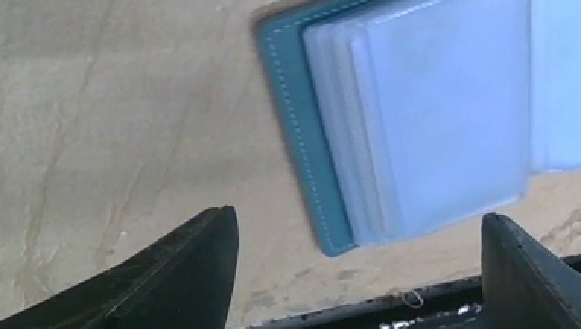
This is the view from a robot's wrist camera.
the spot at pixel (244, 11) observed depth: 0.19 metres
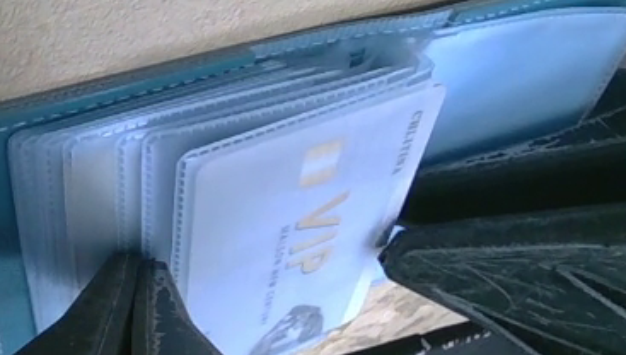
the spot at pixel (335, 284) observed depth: 0.19 metres
